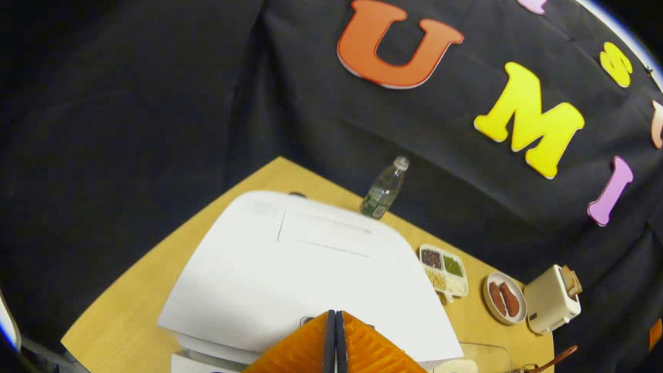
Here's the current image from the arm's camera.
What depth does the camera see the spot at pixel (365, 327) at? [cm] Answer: 12.1 cm.
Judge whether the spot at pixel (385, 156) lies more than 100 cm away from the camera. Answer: Nope.
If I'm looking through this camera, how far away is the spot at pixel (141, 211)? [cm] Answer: 60.8 cm.
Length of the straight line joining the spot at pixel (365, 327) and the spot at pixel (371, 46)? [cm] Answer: 71.6 cm.
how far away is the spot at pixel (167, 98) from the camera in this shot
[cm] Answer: 50.6 cm.
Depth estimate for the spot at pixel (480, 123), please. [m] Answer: 0.594 m.
